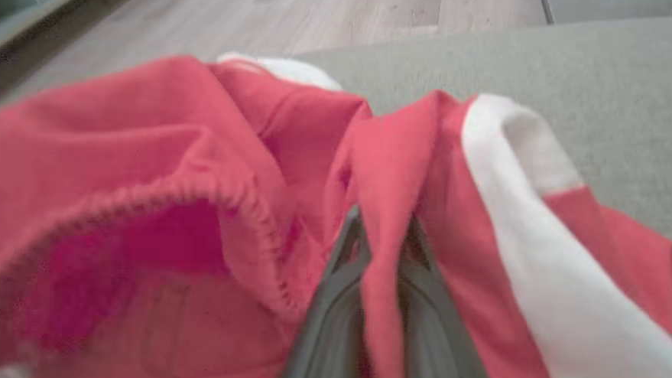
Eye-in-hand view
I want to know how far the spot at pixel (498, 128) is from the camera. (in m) 0.085
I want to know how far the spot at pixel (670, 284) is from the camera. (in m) 0.094
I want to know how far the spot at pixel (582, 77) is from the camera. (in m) 0.199
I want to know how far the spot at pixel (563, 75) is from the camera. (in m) 0.205
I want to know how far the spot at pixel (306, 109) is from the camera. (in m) 0.135
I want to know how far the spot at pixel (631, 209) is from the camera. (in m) 0.136
